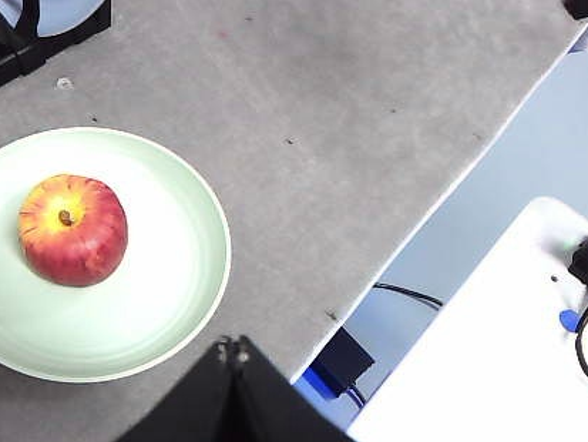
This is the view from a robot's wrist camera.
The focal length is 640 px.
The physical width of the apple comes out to 67 mm.
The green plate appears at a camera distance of 438 mm.
